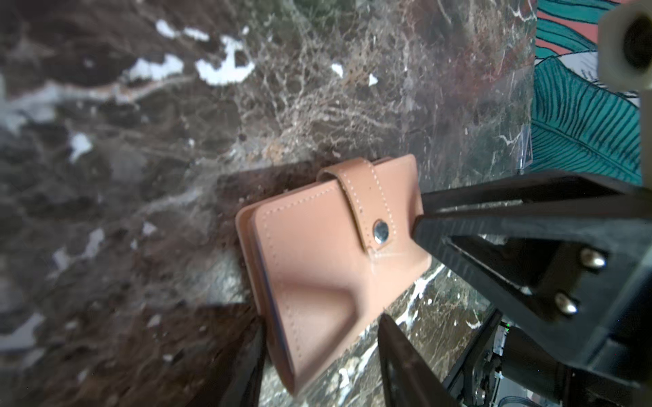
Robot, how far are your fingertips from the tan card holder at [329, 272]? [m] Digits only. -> 0.025
